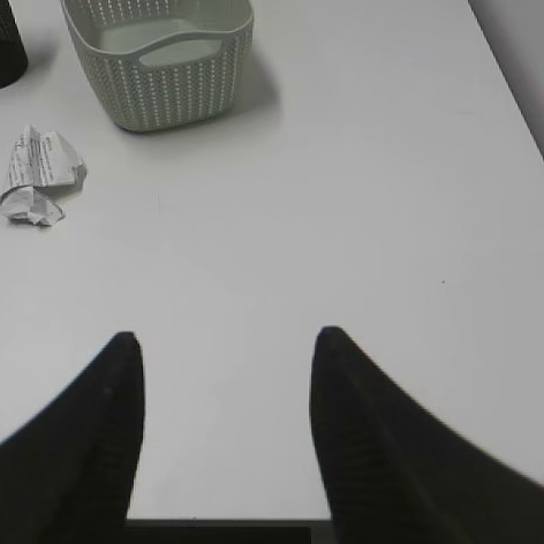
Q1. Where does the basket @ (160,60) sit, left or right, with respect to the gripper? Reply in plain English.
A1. To center on the basket @ (160,60), the arm must translate left.

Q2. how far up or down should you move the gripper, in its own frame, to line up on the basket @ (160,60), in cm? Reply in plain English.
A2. For the arm to point straight at the basket @ (160,60), its up/down shift in the gripper's own frame is 2.5 centimeters up.

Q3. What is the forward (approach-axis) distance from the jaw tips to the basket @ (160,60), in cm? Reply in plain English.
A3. Projected onto the approach axis, the distance from the fingertips to the basket @ (160,60) comes to 40.8 centimeters.

